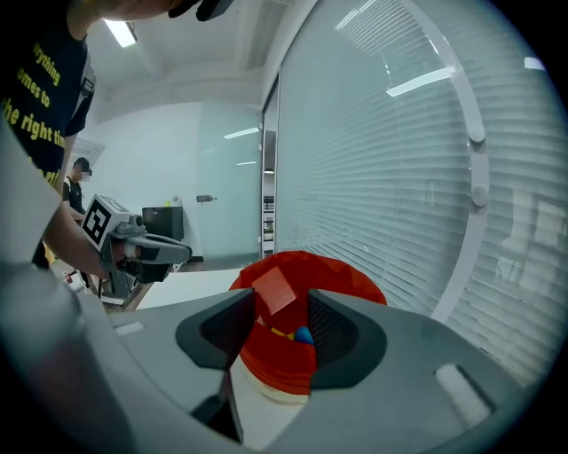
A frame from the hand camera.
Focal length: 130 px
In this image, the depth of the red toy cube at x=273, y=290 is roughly 0.110 metres.
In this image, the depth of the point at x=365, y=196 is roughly 0.336 metres.
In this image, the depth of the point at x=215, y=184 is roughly 1.545 metres.
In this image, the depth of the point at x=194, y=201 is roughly 1.667 metres.
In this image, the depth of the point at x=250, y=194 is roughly 1.823 metres.
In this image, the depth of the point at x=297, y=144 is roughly 0.681 metres.
